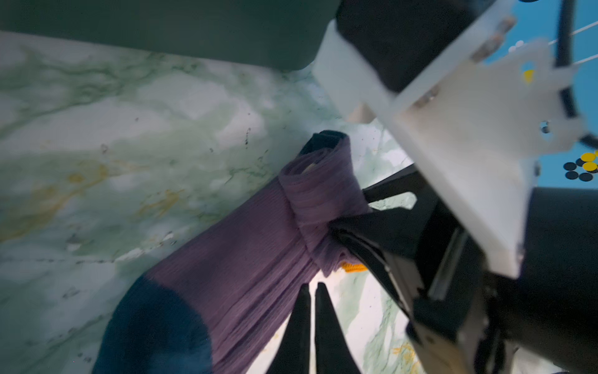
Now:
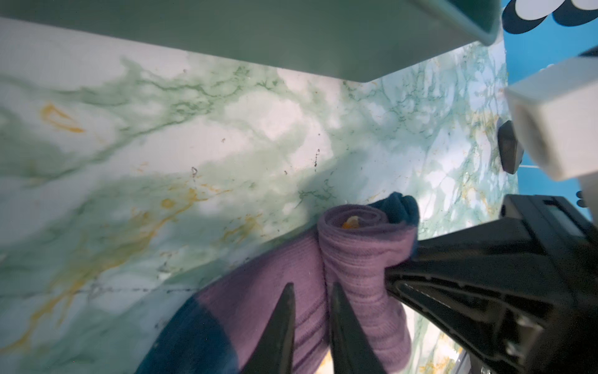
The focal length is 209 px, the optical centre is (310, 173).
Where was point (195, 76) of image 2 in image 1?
[102, 61]
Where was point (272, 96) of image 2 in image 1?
[191, 78]
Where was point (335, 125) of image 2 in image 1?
[267, 105]
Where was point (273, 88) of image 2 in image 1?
[193, 71]
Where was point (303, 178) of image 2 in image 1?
[232, 155]
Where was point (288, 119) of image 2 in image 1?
[211, 100]
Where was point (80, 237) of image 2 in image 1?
out of view
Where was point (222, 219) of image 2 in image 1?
[139, 194]
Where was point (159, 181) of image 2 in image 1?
[65, 157]
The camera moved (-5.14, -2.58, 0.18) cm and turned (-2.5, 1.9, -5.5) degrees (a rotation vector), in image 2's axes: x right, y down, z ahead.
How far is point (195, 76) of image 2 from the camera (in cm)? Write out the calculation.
Same point in image 1: (102, 61)
Lens distortion: small, but non-square pixels can throw off triangulation
Depth by eye: about 10.3 cm
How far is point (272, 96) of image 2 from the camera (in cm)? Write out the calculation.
Same point in image 1: (191, 78)
Lens distortion: small
Without the rotation = (191, 78) rotated by (2.5, -1.9, 5.5) degrees = (189, 53)
Disparity in x = 189 - 272 = -83 px
Pixels from centre = 189 - 310 = -121 px
Depth = (focal length * move right - pixels from centre * move ahead) / disparity = (209 * (-5.14) - (-121) * 0.18) / (-83) = (-1074.26 - (-21.78)) / (-83) = -1052.48 / (-83) = 12.7 cm
